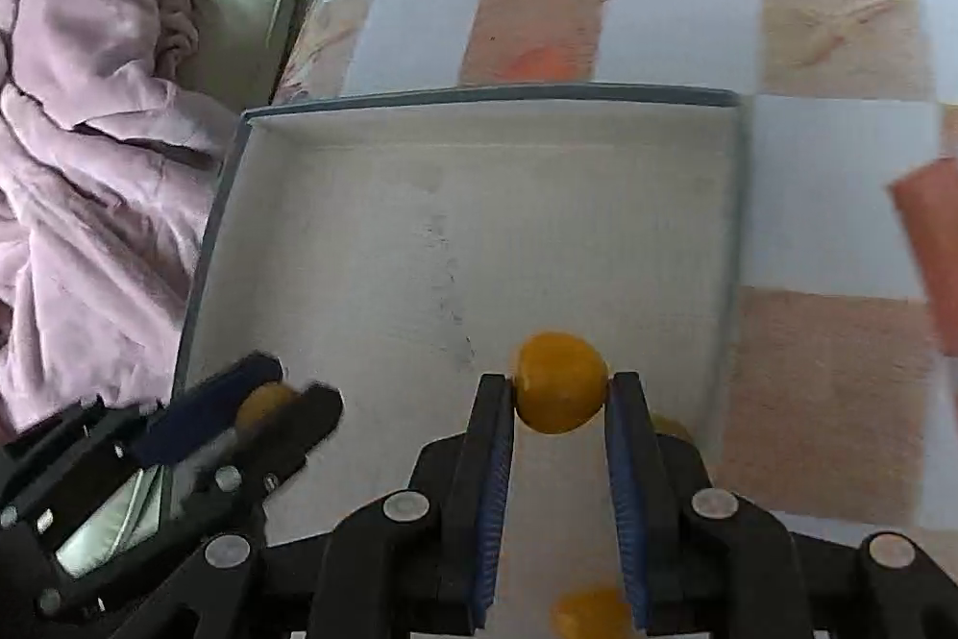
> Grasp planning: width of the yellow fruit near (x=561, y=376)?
1.9 centimeters.
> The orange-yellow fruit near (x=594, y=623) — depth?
14.4 centimeters.
